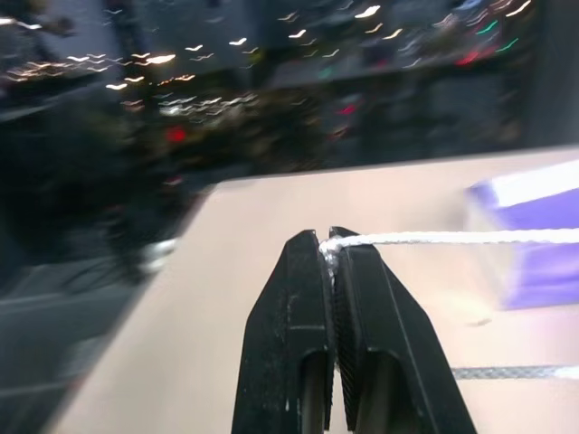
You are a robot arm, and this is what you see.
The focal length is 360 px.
how much farther is the surface at 47,381 compared to the surface at 408,317 about 0.799 meters
how much farther is the surface at 564,79 compared to the surface at 384,266 about 0.718 meters
how much farther is the surface at 72,328 compared to the surface at 394,299 about 0.796 meters
Tell me if the surface at 283,334 is beyond 0.04 meters from the camera. Reply YES or NO. YES
